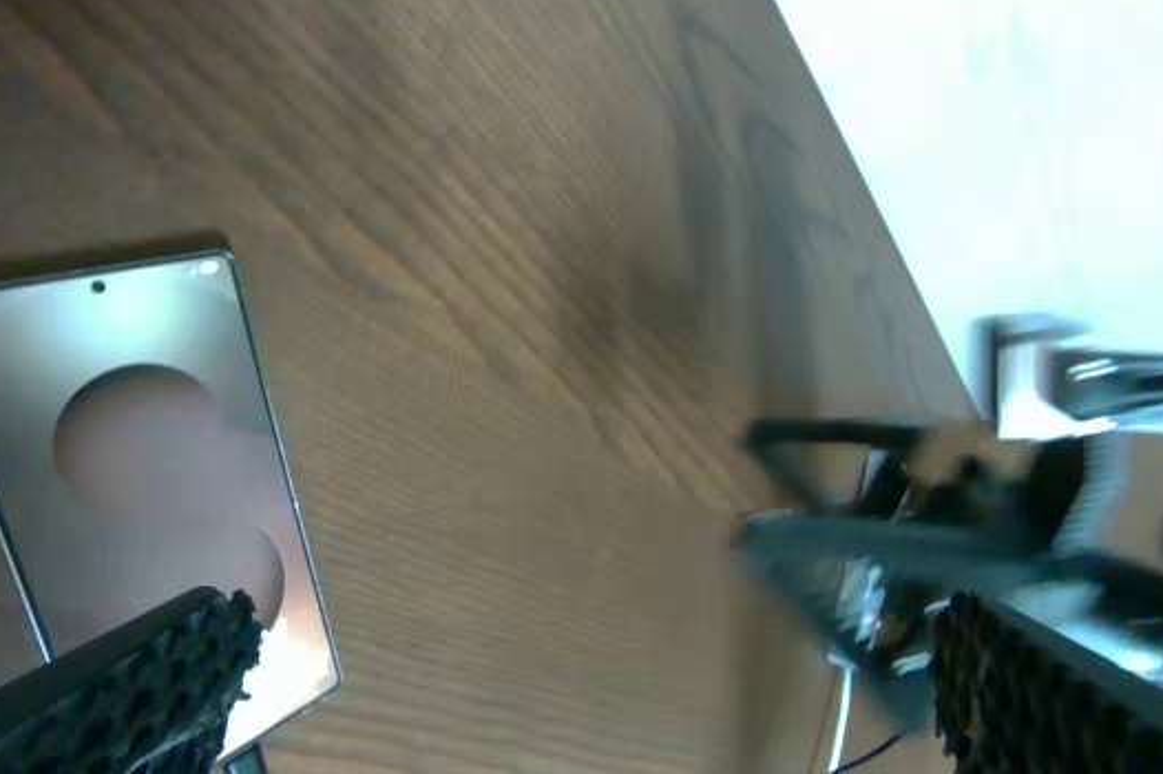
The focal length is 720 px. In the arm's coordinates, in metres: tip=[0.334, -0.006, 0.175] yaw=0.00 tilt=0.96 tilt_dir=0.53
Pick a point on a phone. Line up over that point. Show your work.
Phone: pixel (93, 361)
Going straight down, the gripper lands at: (119, 477)
Gap right in the picture ≈ -0.006 m
Gap up in the picture ≈ 0.034 m
Picture right, in the arm's axes = (cos(yaw), sin(yaw)) = (cos(0.00), sin(0.00)) = (1.000, 0.000)
Picture up, in the arm's axes = (-sin(yaw), cos(yaw)) = (0.000, 1.000)
Move = gap right · picture right + gap up · picture up = -0.006 · (1.000, 0.000) + 0.034 · (0.000, 1.000) = (-0.006, 0.034) m
New position = tip + move = (0.334, -0.006) + (-0.006, 0.034) = (0.328, 0.028) m
Distance to move = √((-0.006)² + 0.034²) = 0.035 m
Lined up before the move (within 0.02 m)? 0.035 ≥ 0.02, so no
